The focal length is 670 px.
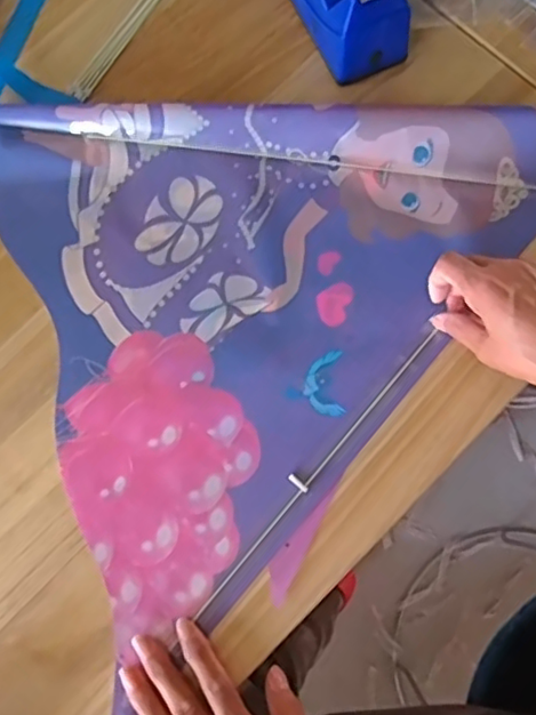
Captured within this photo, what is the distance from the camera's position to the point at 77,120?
0.609 meters

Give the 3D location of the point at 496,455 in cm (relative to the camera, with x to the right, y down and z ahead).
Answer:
(36.1, 15.3, 105.4)

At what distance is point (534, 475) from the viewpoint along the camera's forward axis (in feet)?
3.446

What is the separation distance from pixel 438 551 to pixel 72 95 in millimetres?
795

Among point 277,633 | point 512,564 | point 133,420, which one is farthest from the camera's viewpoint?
point 512,564

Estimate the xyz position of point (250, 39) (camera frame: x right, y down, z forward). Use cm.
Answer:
(-1.7, -31.0, 64.2)

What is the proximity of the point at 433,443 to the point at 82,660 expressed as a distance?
308 mm

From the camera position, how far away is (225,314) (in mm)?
566

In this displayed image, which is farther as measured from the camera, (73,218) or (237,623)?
(73,218)

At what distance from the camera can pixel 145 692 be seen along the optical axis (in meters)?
0.492

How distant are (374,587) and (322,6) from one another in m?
0.799

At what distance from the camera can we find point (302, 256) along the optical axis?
57.5 cm

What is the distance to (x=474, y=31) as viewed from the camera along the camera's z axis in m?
0.615

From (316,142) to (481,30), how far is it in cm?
20.0

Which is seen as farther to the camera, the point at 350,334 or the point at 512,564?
the point at 512,564

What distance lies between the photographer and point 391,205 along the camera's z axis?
0.578 metres

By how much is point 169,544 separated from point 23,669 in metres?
0.136

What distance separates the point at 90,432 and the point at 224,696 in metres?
0.220

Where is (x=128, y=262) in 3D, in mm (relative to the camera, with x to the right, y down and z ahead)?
(-120, -83, 586)

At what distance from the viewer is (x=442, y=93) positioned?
2.057 feet

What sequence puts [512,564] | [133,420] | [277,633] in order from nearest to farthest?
1. [277,633]
2. [133,420]
3. [512,564]

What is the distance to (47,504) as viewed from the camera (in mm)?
542

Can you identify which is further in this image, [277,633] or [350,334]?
[350,334]
